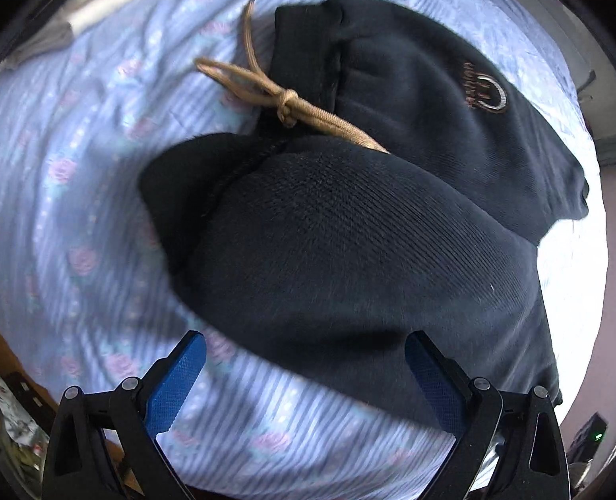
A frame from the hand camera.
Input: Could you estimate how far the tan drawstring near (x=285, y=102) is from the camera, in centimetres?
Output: 10.3
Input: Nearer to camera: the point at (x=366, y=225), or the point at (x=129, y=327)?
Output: point at (x=366, y=225)
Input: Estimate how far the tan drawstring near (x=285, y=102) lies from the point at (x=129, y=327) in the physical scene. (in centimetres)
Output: 14.3
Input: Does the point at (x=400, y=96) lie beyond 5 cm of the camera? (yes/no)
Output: yes
